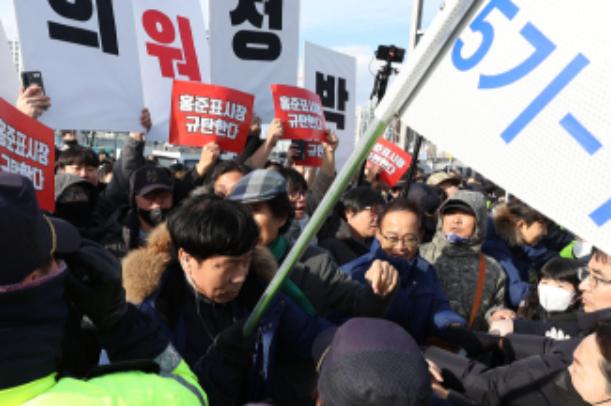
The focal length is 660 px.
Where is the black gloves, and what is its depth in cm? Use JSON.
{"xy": [96, 284], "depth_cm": 99.7}
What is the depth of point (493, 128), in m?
0.75
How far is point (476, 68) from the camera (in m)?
0.76
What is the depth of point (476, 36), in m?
0.76
